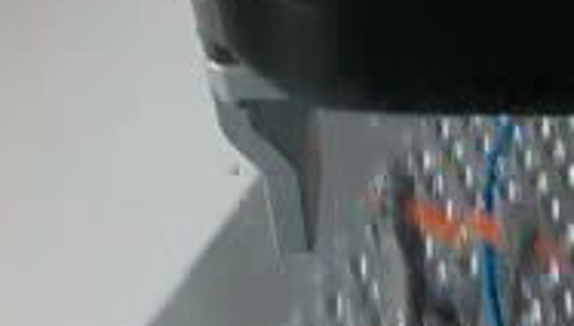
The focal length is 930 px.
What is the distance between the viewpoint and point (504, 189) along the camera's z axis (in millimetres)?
393

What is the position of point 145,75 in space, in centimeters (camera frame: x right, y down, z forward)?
(-6.7, -4.2, 46.0)

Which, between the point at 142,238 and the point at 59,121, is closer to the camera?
the point at 142,238

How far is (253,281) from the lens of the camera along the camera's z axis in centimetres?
37.9

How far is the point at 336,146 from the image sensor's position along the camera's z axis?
41.9 centimetres

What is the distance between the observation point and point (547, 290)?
35.9 cm

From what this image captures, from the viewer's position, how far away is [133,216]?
1.337ft

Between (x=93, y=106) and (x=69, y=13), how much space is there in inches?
2.68

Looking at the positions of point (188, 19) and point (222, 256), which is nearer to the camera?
point (222, 256)

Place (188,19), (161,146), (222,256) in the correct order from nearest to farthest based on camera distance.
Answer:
1. (222,256)
2. (161,146)
3. (188,19)

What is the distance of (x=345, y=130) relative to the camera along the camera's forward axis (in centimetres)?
42.4

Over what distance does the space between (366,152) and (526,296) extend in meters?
0.100

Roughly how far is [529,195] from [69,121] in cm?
21.3

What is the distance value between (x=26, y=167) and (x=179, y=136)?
67 millimetres

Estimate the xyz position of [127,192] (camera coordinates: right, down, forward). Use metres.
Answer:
(-0.068, 0.013, 0.417)

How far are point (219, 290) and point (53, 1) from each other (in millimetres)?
204

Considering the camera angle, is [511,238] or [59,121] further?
[59,121]

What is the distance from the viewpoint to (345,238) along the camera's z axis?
1.272 feet

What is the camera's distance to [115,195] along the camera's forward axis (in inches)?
16.38

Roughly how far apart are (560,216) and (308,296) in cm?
11.0

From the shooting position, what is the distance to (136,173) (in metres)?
0.422

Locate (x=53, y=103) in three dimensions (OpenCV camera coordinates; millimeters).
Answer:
(-108, -28, 455)

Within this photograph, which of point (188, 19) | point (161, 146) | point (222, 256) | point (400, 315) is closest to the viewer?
point (400, 315)
